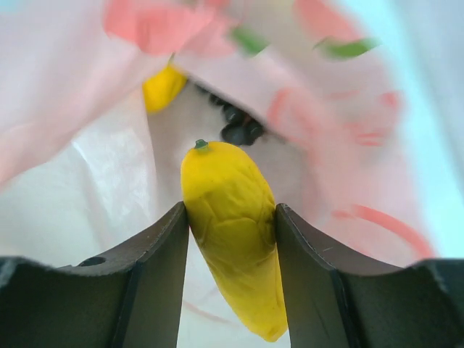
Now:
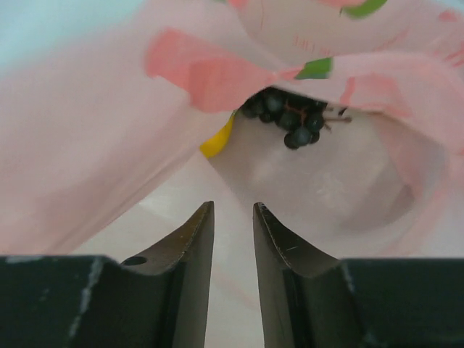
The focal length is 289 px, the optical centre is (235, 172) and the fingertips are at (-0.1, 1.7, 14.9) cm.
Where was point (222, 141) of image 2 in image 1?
[162, 99]
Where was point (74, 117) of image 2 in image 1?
out of view
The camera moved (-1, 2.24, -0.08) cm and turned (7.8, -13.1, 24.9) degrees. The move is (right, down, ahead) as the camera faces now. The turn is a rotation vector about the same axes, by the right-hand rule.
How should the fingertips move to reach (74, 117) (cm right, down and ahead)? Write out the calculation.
In image 1: out of view, so can't triangulate
Depth ≈ 30.7 cm
Right of the camera = (x - centre x) × depth / focal length = (74 - 235) × 30.7 / 289 = -17.1 cm
Down from the camera = (y - centre y) × depth / focal length = (117 - 172) × 30.7 / 289 = -5.8 cm
Offset = (right, down, depth) - fingertips = (-17.1, -5.8, 30.7) - (-0.1, 1.7, 14.9) = (-17.0, -7.5, 15.8) cm
If I closed now, would that point be between the fingertips? no
